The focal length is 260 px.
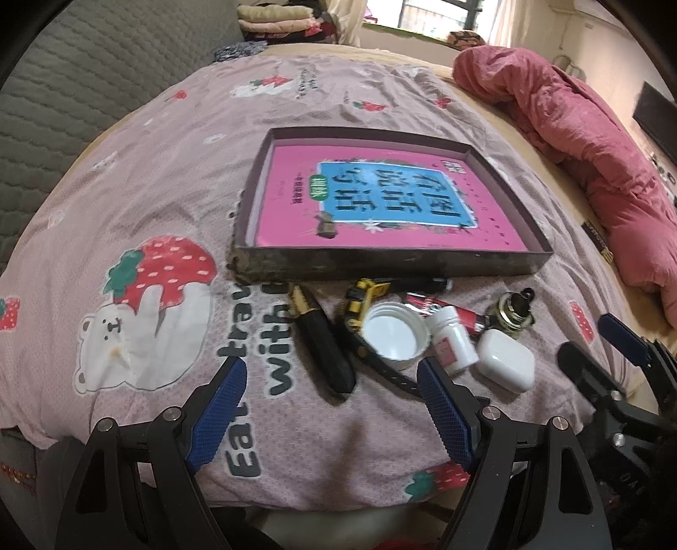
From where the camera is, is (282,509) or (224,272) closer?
(282,509)

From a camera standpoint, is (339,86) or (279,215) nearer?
(279,215)

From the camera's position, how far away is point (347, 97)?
0.441 metres

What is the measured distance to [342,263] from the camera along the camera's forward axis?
0.635ft

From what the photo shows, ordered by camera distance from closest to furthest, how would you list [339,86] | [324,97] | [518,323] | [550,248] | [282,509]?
[282,509] → [518,323] → [550,248] → [324,97] → [339,86]

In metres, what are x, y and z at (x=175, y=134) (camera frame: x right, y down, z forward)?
(-0.273, -0.267, 0.328)

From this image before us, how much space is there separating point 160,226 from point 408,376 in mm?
270

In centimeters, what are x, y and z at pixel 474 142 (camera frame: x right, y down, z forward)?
(28.7, -30.2, 41.5)

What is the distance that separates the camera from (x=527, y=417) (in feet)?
0.516

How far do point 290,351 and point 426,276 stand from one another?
12.6 cm

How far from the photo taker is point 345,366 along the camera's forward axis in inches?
6.32

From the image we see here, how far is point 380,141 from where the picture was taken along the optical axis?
32.3 centimetres

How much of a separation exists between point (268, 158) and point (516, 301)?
0.307 m

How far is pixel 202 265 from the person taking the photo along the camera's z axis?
202mm

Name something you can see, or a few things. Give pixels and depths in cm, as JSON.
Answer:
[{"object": "yellow-and-black strap", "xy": [364, 296], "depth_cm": 17.5}, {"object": "brass-coloured jar", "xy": [512, 311], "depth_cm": 17.9}, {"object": "white cap", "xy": [396, 334], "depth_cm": 18.7}, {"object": "small white bottle", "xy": [452, 341], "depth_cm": 16.7}, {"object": "black tube", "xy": [324, 351], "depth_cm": 16.5}, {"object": "white earbud case", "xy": [506, 366], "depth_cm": 16.1}]

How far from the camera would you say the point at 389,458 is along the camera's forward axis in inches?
5.82

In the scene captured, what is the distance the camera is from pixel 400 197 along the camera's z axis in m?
0.265

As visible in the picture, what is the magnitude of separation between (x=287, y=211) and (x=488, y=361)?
218mm
